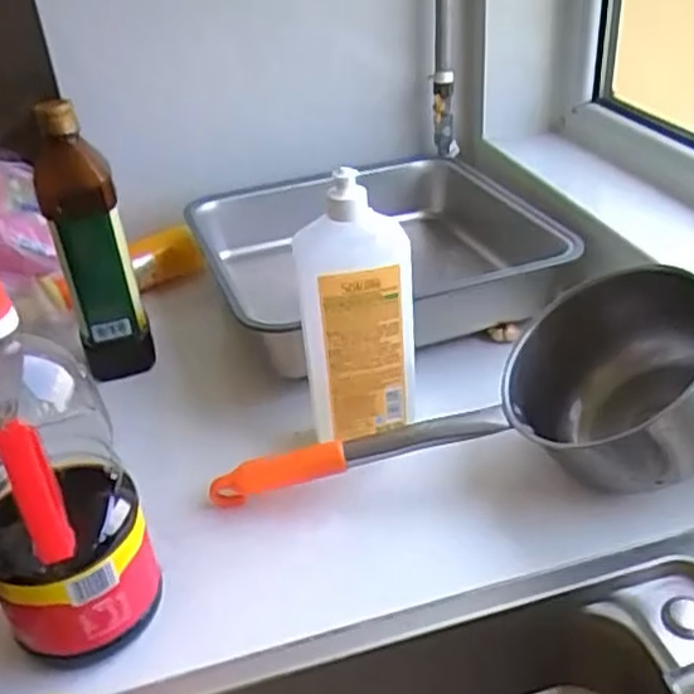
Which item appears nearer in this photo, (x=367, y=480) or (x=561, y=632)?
(x=561, y=632)

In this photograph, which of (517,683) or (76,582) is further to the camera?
(517,683)

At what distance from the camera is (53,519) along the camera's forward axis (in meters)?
0.444

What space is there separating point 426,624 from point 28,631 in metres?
0.259

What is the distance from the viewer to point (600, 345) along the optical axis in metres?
0.654

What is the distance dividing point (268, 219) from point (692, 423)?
0.560 m

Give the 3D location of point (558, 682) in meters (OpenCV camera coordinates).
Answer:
(0.159, 0.252, 0.581)

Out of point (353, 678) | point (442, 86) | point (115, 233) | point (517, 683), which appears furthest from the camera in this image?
point (442, 86)

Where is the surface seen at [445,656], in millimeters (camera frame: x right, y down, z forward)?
(68, 214, 534)

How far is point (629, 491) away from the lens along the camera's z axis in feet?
1.881

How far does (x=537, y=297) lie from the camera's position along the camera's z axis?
752 millimetres

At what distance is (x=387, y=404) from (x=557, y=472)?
0.144 metres

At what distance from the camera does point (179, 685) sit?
1.635ft

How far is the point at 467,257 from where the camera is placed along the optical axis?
0.936 meters

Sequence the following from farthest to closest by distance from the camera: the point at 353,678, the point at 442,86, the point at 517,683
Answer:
the point at 442,86 > the point at 517,683 > the point at 353,678

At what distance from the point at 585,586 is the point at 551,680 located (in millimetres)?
91

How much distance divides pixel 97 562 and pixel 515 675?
0.313 m

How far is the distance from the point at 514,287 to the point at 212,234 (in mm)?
395

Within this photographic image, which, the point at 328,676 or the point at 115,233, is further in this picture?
the point at 115,233

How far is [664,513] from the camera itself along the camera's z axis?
57.8cm

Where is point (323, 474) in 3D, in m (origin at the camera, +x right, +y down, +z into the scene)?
(-0.019, 0.100, 0.605)

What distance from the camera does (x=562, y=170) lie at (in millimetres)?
1008

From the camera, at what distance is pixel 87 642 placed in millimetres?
497
